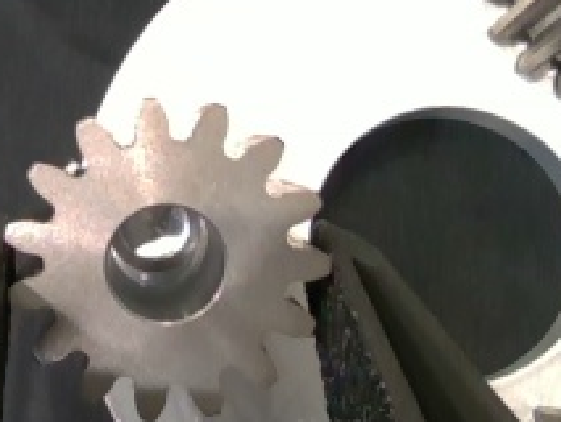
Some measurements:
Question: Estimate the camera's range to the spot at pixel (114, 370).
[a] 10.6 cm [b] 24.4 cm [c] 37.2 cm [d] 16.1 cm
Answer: a

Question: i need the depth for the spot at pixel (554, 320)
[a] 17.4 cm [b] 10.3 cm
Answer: a

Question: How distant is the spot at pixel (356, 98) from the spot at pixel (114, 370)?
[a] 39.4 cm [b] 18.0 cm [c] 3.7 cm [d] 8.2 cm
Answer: d

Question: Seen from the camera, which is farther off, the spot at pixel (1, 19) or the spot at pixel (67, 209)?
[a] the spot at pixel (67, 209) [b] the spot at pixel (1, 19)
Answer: b

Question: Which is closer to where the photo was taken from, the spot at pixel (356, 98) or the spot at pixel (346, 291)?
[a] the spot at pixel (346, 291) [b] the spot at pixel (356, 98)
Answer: a

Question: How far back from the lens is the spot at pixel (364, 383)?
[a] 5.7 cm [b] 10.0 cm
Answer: b

